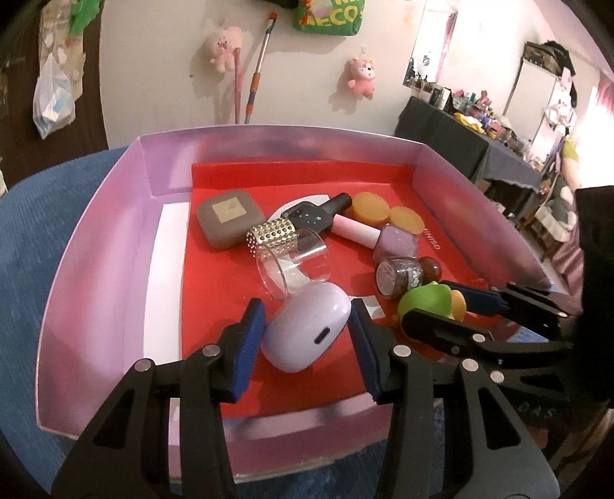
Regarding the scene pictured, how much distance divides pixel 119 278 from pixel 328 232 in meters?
0.170

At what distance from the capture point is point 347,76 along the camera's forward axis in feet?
3.521

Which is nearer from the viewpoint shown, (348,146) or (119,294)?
(119,294)

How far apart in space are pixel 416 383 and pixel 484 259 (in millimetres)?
196

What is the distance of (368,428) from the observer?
0.330 ft

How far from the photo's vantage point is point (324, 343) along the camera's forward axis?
0.100m

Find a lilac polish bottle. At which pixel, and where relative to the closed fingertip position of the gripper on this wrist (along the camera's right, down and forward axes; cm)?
[395, 244], offset (7.4, -3.6, 5.3)

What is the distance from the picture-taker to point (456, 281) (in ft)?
0.612

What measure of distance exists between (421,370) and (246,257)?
5.51 inches

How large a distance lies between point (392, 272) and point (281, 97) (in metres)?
1.244

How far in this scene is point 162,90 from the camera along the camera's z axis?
853mm

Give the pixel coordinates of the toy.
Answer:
(422,305)

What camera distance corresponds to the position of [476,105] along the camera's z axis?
1.163 m

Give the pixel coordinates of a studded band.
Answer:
[275,233]

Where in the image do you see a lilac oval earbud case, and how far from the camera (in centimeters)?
(307,346), 9.7 centimeters

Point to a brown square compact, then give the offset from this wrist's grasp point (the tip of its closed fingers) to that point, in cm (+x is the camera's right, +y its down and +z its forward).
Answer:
(230, 223), offset (-5.5, -5.1, 3.9)

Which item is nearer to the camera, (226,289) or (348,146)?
(226,289)

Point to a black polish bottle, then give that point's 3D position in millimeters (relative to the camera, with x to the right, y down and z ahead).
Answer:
(311, 215), at (5, -24, 187)

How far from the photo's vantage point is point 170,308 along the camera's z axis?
0.134 meters

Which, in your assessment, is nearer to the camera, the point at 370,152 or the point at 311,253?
the point at 311,253

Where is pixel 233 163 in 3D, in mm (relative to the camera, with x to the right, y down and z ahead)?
(-68, -77, 207)

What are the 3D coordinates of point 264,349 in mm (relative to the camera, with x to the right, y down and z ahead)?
(-19, 50, 105)

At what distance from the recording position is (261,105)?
1.088 meters
